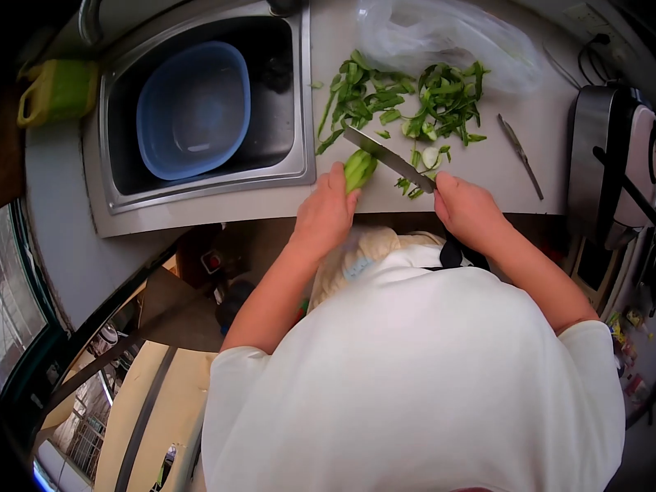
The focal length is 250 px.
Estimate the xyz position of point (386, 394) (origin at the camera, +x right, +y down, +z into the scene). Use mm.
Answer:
(40, 108, 157)

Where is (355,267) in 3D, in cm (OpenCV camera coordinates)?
(4.2, 3.3, 38.1)

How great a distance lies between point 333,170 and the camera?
362 mm

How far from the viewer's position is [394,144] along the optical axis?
373 millimetres

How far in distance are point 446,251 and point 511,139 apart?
0.906 feet

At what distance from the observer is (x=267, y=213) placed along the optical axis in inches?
16.42

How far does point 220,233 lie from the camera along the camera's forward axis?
113.3 centimetres

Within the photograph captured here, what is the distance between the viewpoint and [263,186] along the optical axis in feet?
1.35

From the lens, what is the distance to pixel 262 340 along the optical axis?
1.019 feet

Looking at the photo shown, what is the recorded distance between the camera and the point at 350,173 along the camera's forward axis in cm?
36.0

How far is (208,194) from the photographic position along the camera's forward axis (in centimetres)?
42.0

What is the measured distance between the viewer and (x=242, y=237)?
48.89 inches

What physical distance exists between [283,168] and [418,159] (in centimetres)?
22.3

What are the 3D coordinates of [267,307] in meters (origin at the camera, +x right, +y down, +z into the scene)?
(-0.081, 0.081, 0.322)
